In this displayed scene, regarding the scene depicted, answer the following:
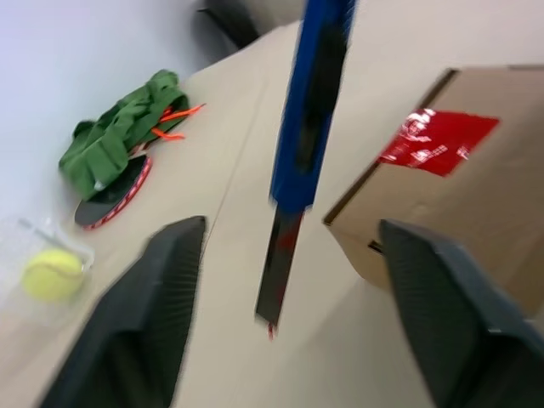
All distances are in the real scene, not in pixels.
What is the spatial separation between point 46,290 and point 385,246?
0.408 m

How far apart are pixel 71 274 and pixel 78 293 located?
27mm

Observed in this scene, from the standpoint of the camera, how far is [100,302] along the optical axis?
0.065m

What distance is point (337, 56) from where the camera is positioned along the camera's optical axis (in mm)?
86

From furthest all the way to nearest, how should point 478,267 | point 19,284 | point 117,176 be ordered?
point 117,176 > point 19,284 > point 478,267

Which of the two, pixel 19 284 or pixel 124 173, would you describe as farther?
pixel 124 173

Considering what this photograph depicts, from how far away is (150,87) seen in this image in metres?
0.671

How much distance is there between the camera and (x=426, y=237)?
0.256 feet

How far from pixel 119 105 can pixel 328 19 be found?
69.6cm

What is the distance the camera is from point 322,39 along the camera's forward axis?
8.3 cm

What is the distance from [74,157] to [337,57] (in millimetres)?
652

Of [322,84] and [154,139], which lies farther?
[154,139]

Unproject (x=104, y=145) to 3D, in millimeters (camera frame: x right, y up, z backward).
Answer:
(-302, 108, -604)

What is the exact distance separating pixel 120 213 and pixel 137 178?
0.220 ft

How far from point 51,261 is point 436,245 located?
0.426 m

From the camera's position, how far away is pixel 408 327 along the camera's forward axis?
0.270 feet

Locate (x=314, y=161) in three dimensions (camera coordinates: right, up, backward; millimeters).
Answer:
(12, 12, -93)

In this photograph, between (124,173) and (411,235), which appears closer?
(411,235)

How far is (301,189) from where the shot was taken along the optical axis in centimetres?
10.3

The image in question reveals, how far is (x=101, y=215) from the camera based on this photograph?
0.542 m

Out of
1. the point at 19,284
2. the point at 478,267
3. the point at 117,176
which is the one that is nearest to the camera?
the point at 478,267

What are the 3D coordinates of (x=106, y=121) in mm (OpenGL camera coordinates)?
(-331, 167, -666)

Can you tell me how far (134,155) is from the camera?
25.94 inches
